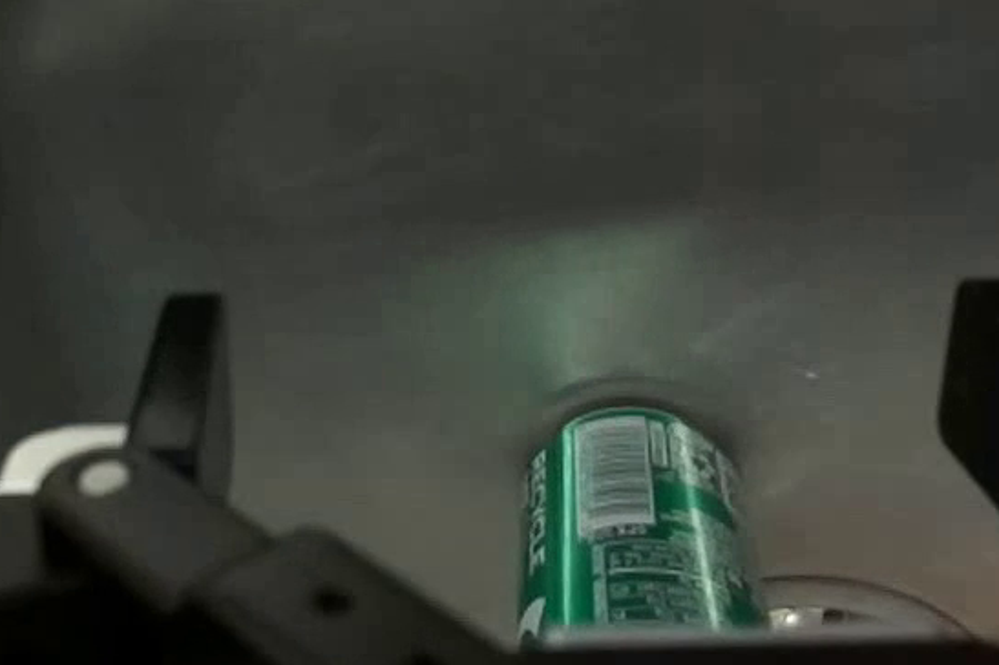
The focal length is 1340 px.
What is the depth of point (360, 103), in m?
0.294
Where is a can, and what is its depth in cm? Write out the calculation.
Pixel: (640, 521)
Opposite edges: (525, 525), (738, 515)
Size in pixels = √((738 − 525)² + (525 − 515)²) = 213 px
Real size ≈ 4.7 cm
Distance from the camera = focal length × real size / size in pixels = 1340 × 4.7 / 213 = 29.6 cm
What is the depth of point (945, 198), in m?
0.288
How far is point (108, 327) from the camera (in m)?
0.320
